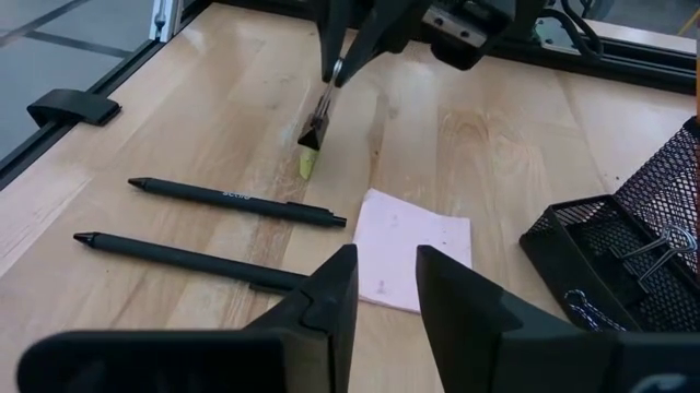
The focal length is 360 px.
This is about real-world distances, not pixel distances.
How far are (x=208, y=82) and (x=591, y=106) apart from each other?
387 mm

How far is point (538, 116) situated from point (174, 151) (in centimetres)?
33.1

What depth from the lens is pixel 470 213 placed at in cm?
25.5

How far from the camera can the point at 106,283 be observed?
19.2 centimetres

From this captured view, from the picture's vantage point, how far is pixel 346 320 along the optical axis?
73 mm

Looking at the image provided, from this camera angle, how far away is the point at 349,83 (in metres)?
0.343

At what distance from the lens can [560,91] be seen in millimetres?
383

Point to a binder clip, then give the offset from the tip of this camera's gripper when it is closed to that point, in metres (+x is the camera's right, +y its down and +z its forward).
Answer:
(317,126), offset (-0.034, -0.068, 0.137)

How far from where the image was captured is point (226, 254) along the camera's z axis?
0.693ft

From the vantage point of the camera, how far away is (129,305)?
0.608 feet

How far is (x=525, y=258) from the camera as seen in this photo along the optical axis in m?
0.235

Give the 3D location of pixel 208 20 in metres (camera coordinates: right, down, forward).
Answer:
(-0.160, -0.199, 0.393)

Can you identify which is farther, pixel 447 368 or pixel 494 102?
pixel 494 102

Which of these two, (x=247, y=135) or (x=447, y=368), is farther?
(x=247, y=135)

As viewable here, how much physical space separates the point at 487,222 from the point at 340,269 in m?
0.194

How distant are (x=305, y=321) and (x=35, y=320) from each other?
0.194 m

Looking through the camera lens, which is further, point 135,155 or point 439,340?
point 135,155

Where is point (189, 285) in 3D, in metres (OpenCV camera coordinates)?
(-0.090, 0.049, 0.196)
